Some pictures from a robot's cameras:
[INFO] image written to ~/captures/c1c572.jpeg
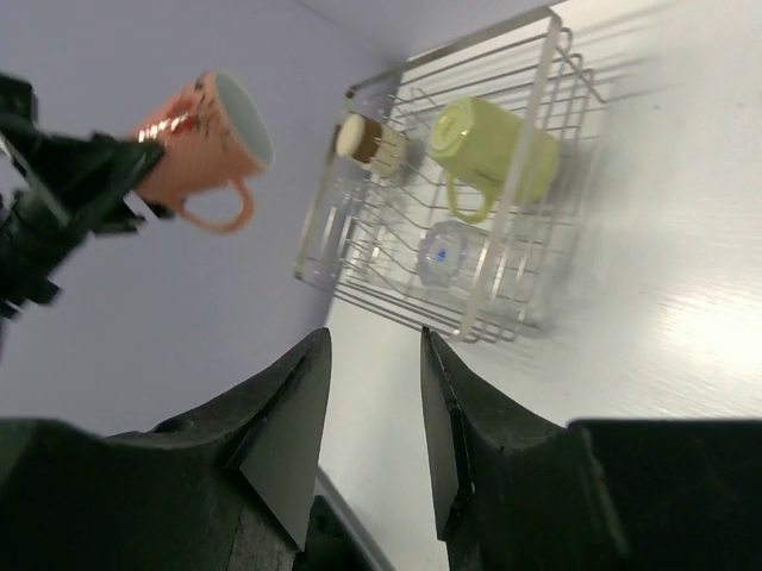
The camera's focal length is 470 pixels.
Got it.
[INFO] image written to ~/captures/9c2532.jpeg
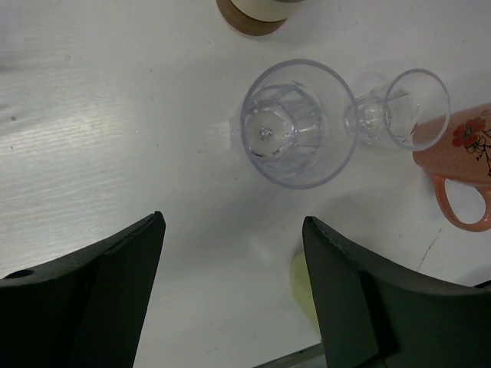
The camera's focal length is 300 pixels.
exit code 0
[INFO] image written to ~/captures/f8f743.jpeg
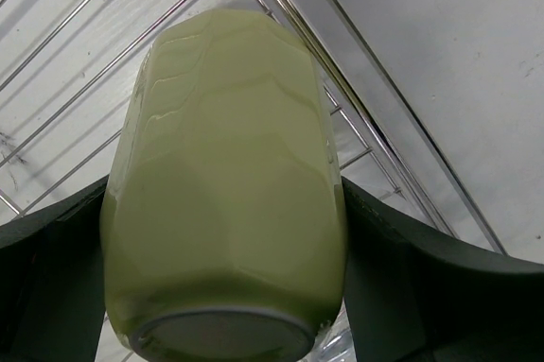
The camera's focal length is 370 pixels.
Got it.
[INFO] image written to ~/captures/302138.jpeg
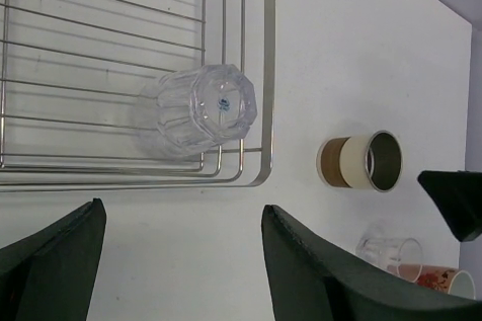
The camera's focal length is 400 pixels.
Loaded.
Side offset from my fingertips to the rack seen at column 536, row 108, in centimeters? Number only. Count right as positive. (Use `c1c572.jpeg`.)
13.2
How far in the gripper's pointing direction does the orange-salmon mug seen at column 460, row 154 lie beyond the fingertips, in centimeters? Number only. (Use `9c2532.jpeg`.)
10.7
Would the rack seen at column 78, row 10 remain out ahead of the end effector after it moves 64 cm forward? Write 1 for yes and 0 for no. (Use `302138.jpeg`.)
0
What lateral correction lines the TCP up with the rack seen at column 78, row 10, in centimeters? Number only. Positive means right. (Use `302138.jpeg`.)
-11.2
